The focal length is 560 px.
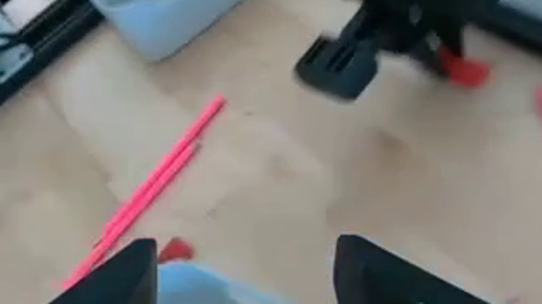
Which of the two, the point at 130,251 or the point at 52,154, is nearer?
the point at 130,251

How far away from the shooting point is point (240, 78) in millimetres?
510

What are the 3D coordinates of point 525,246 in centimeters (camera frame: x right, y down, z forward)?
(15.0, 5.7, 35.7)

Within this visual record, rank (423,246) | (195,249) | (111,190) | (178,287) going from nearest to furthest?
(178,287) → (423,246) → (195,249) → (111,190)

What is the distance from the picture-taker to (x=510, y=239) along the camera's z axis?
14.25 inches

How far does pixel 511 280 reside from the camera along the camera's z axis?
34.8cm

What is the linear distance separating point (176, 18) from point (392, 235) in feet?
0.94

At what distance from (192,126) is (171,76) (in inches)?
3.12

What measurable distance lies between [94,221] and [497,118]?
323mm

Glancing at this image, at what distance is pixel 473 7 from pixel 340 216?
157 mm

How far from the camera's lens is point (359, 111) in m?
0.45

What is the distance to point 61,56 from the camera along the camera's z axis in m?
0.62

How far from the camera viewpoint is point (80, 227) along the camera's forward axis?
1.525 feet

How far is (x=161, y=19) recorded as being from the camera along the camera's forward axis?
517 millimetres

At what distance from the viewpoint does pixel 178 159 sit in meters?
0.47

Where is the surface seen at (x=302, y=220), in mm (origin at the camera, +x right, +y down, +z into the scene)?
(21, 49, 410)

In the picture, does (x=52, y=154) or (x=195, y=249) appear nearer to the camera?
(x=195, y=249)

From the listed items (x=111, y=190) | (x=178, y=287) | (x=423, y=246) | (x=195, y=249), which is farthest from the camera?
(x=111, y=190)

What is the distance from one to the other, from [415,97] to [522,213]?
0.385 ft

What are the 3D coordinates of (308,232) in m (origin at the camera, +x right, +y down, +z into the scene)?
(0.025, 0.057, 0.402)

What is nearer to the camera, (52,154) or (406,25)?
(406,25)

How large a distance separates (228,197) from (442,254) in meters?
0.16

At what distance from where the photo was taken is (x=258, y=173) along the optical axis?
1.456 ft
